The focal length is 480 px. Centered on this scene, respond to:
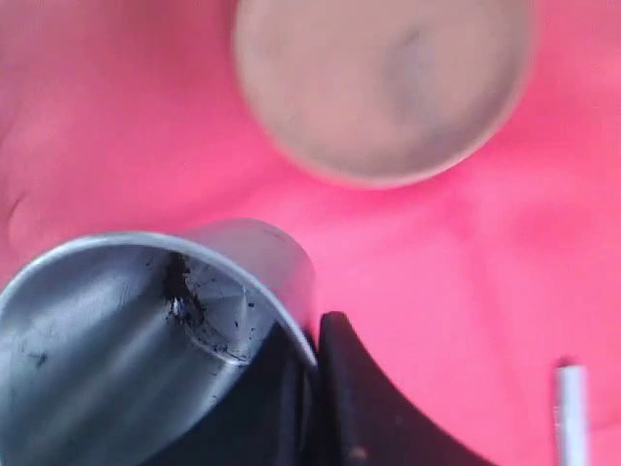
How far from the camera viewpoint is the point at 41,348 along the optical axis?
0.11 m

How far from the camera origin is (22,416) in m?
0.11

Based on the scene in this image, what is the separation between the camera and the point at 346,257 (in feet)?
0.82

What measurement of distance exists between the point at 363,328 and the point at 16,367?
6.71 inches

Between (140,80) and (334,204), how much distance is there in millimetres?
124

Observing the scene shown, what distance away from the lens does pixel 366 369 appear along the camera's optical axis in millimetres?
90

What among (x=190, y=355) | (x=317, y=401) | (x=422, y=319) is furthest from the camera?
(x=422, y=319)

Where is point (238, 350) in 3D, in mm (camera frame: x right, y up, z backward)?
(-24, -39, -163)

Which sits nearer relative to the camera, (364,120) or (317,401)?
(317,401)

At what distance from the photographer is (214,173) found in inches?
9.99

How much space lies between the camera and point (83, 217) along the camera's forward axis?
25.3cm

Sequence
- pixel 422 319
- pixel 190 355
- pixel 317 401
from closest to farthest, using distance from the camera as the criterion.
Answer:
pixel 317 401, pixel 190 355, pixel 422 319

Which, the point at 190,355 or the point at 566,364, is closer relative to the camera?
the point at 190,355

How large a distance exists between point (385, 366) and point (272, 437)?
189mm

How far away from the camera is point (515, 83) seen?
25.1 cm

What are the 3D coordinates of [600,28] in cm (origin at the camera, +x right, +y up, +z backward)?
(15.4, 10.9, -25.4)

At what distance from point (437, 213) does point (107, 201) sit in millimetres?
173

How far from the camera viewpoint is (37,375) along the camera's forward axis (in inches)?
4.45

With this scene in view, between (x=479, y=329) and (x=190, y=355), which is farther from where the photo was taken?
(x=479, y=329)

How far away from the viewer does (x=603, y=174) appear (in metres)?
0.25

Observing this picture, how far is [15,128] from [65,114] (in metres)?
0.03

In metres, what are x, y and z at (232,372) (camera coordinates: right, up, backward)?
(-0.025, -0.046, -0.160)

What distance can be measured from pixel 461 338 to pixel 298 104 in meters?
0.15
